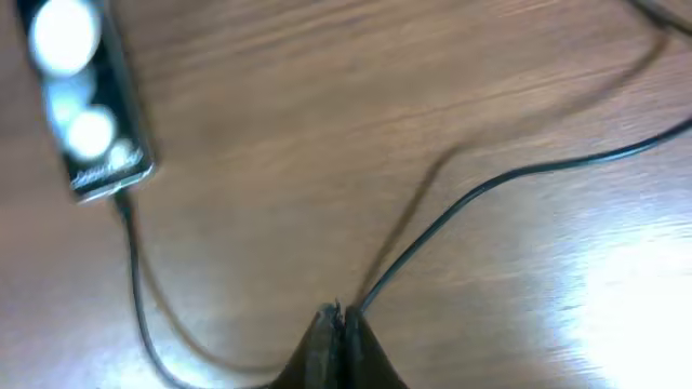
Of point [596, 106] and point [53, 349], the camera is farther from point [53, 349].
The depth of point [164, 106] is 0.25m.
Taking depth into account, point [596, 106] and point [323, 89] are 0.16m apart.
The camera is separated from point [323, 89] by 0.23m.
